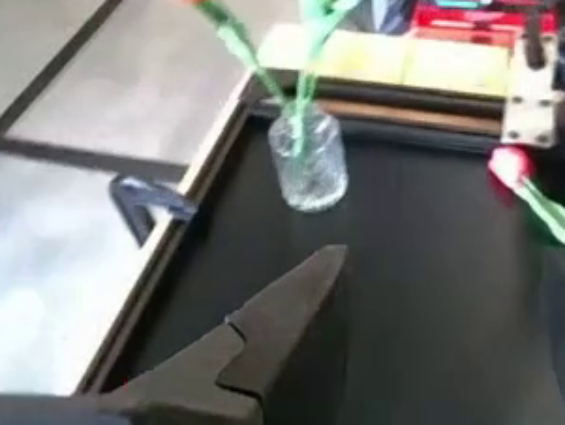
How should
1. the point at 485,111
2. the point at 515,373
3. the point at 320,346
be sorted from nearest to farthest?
the point at 320,346, the point at 515,373, the point at 485,111

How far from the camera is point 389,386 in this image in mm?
486

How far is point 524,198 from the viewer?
553 mm

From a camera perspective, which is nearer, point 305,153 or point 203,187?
point 305,153

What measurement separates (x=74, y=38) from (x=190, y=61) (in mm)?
533

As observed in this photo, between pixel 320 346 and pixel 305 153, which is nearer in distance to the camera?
pixel 320 346

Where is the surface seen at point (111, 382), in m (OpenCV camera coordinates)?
(-0.133, 0.135, 0.529)

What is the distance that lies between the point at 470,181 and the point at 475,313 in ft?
0.491

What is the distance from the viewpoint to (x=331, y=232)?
590 mm

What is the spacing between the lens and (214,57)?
2.278 metres

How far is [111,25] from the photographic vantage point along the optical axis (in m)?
2.529

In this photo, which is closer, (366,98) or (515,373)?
(515,373)

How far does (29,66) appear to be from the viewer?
243.2 cm

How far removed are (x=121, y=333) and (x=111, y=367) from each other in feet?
0.101

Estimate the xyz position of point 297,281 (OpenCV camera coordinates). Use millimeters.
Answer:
(3, 10, 90)

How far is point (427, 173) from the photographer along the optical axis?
0.612 meters

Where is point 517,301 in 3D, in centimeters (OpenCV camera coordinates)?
(20.2, 7.8, 50.5)

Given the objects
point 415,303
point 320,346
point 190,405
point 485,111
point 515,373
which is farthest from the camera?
point 485,111

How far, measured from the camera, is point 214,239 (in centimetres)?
61.3

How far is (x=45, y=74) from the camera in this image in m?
2.387

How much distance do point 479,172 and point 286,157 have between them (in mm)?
200

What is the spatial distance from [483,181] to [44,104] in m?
1.986

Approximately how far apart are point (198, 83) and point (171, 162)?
1.237ft
